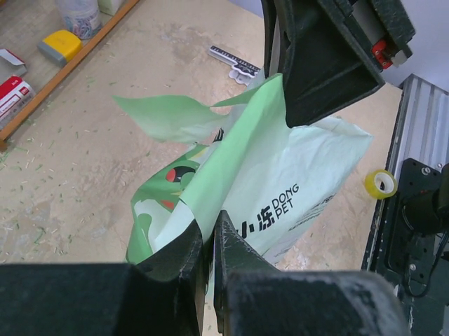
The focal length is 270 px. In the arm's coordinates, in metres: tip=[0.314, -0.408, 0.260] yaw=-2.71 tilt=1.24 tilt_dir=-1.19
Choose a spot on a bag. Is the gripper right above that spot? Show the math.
Bag: at (281, 182)
Spot straight below the gripper: (213, 215)
Gap right in the image ≈ 0.047 m
Gap up in the image ≈ 0.029 m
Image right, in the arm's axes = (cos(yaw), sin(yaw)) = (cos(-2.71), sin(-2.71)) = (-0.908, -0.418)
Image up, in the arm's axes = (-sin(yaw), cos(yaw)) = (0.418, -0.908)
Move = gap right · image right + gap up · image up = 0.047 · (-0.908, -0.418) + 0.029 · (0.418, -0.908) = (-0.031, -0.046) m
Goal = tip + move = (0.314, -0.408) + (-0.031, -0.046) = (0.283, -0.454) m
Distance to move = √((-0.031)² + (-0.046)²) = 0.055 m
Lined up (within 0.02 m)? 0.055 ≥ 0.02, so no
